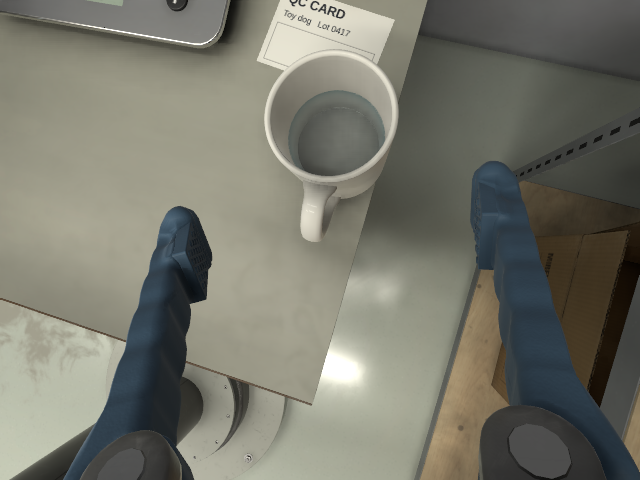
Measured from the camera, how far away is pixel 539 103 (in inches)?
39.61

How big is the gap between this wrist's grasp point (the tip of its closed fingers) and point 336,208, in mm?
138

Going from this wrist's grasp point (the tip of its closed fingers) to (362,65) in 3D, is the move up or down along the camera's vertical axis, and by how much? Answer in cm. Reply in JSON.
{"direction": "up", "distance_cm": 9.2}

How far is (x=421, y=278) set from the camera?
103.4 cm

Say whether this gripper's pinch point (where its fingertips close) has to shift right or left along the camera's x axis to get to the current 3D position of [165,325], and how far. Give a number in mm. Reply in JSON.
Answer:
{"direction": "left", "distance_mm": 54}

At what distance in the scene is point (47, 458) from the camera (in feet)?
1.939

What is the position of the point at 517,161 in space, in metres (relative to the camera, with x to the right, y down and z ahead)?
(0.540, -0.215, 1.010)

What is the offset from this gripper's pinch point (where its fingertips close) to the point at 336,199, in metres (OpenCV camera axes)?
(0.007, -0.020, 0.115)

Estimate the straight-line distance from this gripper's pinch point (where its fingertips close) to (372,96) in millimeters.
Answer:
117

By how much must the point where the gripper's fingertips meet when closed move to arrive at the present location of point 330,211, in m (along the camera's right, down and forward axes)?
(0.002, -0.010, 0.111)

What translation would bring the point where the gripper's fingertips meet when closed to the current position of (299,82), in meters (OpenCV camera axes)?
(-0.019, -0.089, 0.063)

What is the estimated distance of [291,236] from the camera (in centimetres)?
31.7

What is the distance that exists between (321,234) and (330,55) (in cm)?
10.9

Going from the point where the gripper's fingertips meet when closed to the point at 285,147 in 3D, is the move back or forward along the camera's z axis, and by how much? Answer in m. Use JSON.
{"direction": "forward", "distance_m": 0.081}

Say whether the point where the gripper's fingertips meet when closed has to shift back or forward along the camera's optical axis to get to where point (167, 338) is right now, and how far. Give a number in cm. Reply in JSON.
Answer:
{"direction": "back", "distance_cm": 6.3}

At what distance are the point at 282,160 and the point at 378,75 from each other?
0.246 ft

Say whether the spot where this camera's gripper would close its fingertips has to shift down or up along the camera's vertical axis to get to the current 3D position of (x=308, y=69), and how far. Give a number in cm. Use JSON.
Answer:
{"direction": "up", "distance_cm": 9.4}

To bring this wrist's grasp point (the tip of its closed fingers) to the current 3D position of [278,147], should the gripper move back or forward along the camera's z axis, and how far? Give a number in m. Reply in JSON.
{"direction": "forward", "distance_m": 0.047}

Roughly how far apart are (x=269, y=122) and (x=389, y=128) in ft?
0.237

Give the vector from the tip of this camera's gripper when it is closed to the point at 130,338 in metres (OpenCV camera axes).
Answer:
(-0.062, 0.041, -0.067)
